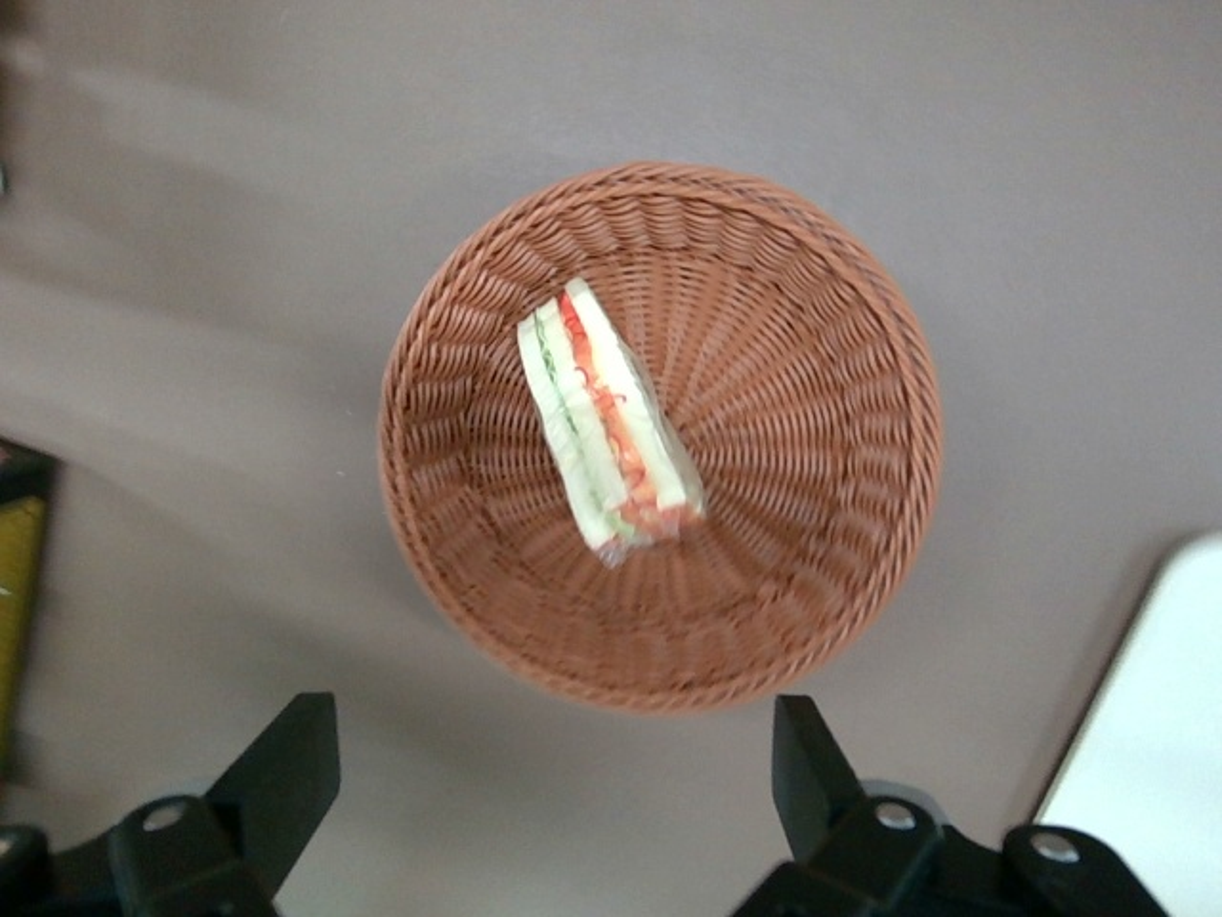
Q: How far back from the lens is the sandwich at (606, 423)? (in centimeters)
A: around 34.1 cm
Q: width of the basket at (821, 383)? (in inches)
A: around 11.4 in
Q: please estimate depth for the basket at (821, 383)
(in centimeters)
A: around 41.6 cm
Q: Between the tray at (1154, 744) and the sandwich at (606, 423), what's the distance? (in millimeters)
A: around 419 mm
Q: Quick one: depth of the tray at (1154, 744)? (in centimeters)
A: around 46.9 cm
